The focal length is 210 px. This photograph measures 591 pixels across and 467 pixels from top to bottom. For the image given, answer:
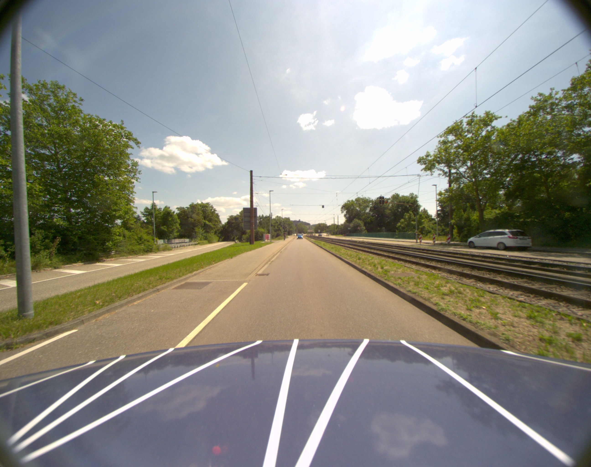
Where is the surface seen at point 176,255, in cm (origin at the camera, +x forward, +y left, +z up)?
(2136, 1240, -207)

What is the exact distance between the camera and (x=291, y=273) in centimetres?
876

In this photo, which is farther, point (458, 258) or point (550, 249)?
point (550, 249)

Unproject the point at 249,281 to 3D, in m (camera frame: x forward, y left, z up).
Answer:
(7.48, 1.69, -1.63)

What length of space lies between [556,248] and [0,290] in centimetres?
3321

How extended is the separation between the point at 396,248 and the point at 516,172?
18.6m

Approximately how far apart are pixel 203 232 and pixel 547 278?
6741cm

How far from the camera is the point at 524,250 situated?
1631cm

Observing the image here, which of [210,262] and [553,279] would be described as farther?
[210,262]

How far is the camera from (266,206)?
1229 inches

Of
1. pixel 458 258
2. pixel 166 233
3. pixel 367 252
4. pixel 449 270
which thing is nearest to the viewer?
pixel 449 270

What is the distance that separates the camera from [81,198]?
673 inches

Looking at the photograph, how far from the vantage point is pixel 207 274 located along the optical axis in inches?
339

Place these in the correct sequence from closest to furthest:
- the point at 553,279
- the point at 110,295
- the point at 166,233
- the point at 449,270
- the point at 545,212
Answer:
the point at 110,295 < the point at 553,279 < the point at 449,270 < the point at 545,212 < the point at 166,233

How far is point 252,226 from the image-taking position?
31.1 m

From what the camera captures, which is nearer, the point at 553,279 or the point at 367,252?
the point at 553,279

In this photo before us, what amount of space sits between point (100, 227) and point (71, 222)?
8.47 ft

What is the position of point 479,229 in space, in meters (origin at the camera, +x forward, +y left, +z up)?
(25.09, -22.14, 0.82)

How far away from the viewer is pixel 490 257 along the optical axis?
1137 cm

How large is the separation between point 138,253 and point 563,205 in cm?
4101

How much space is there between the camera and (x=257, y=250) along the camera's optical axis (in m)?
19.0

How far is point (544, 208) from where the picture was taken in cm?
1838

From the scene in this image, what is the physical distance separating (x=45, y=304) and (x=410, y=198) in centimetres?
8489
